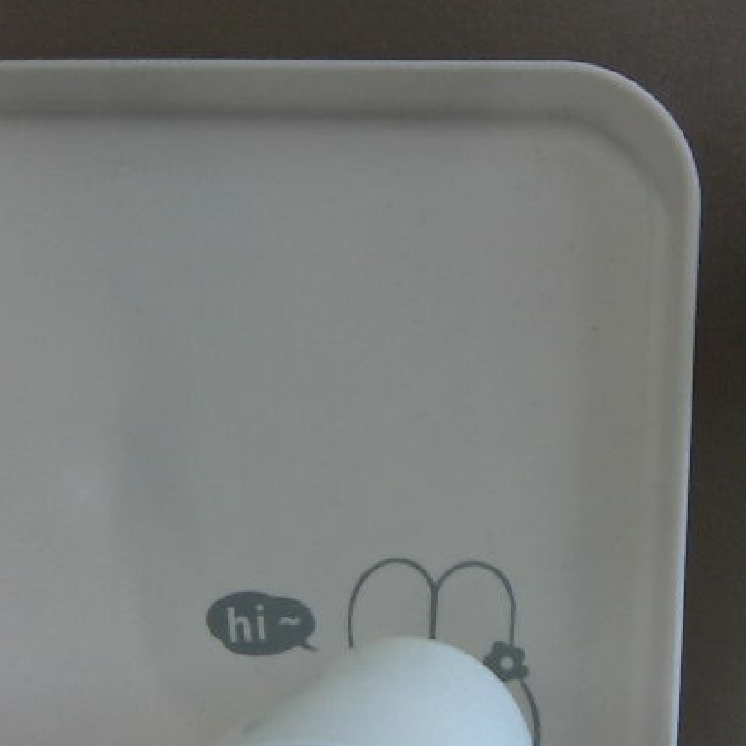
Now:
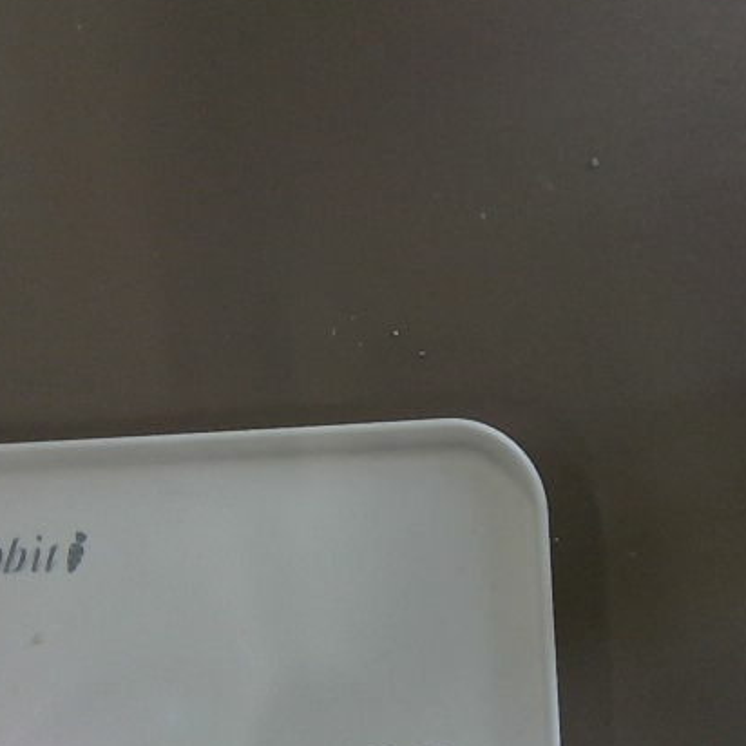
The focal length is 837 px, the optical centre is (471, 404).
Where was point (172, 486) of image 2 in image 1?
[119, 153]
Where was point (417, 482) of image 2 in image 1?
[494, 169]
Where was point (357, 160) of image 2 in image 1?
out of view
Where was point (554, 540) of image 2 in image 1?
[692, 267]
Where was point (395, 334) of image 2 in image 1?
out of view
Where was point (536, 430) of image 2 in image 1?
[681, 105]
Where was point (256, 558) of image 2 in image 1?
[236, 267]
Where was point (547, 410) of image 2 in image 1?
[700, 78]
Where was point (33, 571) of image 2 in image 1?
out of view
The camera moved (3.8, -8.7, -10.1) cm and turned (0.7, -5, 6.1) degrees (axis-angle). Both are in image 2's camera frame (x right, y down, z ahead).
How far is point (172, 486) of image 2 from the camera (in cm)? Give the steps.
Same point in image 1: (119, 153)
Lens distortion: small
With the camera's turn undone = (119, 153) rotated by (-0.7, 5, -6.1) degrees = (180, 206)
Disparity in y = 206 - 486 = -280 px
Pixels from centre = 206 - 404 = -198 px
Depth = (focal length * move down - pixels from centre * move ahead) / disparity = (837 * (-8.7) - (-198) * (-10.1)) / (-280) = (-7281.9 - 1999.8) / (-280) = -9281.7 / (-280) = 33.1 cm
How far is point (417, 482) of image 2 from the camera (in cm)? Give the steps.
Same point in image 1: (494, 169)
Lens distortion: small
With the camera's turn undone = (494, 169) rotated by (-0.7, 5, -6.1) degrees = (542, 174)
Disparity in y = 174 - 482 = -308 px
Pixels from centre = 174 - 404 = -230 px
Depth = (focal length * move down - pixels from centre * move ahead) / disparity = (837 * (-8.7) - (-230) * (-10.1)) / (-308) = (-7281.9 - 2323) / (-308) = -9604.9 / (-308) = 31.2 cm
